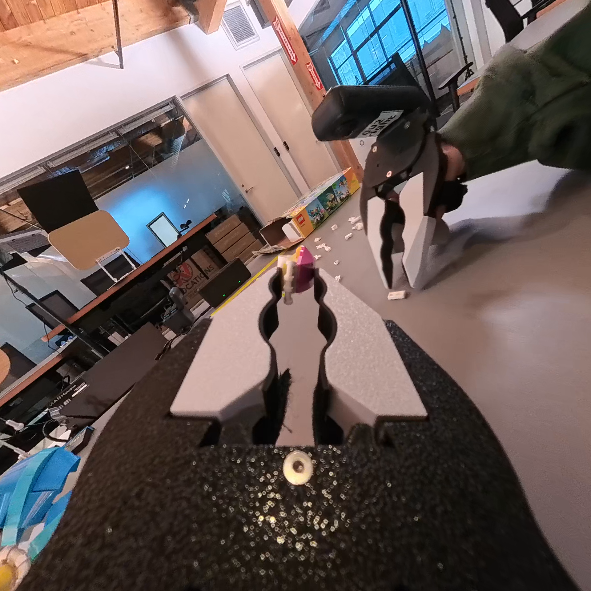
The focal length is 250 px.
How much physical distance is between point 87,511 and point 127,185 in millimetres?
4278

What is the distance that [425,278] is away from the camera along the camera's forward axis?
0.821 ft

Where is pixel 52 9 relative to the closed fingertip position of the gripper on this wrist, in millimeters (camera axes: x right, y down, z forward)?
(-2583, -3021, 2479)

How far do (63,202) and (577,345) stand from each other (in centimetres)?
182.3

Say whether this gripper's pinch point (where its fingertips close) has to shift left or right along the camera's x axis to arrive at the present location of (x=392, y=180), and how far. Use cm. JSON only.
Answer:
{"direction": "right", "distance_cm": 9.8}

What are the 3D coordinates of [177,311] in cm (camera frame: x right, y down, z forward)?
(-27.1, 3.8, 57.0)

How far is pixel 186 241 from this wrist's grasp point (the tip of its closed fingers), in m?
1.752

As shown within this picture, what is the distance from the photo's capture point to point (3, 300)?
9.165 ft

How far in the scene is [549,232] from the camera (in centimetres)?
20.6

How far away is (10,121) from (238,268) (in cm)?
399.3

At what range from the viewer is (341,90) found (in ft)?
0.647

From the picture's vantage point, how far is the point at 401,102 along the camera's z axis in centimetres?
22.6

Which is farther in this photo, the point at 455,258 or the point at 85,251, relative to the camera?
the point at 85,251

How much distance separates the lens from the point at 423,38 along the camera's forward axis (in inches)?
181.43

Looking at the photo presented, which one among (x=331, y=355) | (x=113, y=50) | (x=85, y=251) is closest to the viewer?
(x=331, y=355)

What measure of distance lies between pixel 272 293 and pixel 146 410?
0.204ft

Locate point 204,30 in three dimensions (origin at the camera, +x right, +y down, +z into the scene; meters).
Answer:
(-1.298, -3.793, 3.550)

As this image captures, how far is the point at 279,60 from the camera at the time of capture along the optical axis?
4.252 meters

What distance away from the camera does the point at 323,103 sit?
8.26 inches

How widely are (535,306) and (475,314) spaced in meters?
0.033

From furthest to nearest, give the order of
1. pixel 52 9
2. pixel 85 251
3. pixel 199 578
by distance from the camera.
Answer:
1. pixel 52 9
2. pixel 85 251
3. pixel 199 578

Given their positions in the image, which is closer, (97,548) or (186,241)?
(97,548)

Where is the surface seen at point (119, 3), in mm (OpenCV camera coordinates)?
(-2110, -3502, 2974)

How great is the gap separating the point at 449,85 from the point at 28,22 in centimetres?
419.4

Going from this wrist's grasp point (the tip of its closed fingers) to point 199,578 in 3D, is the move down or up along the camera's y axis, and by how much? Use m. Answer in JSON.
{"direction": "down", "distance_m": 0.058}

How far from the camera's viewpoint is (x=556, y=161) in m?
0.225

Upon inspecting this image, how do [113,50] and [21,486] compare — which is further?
[113,50]
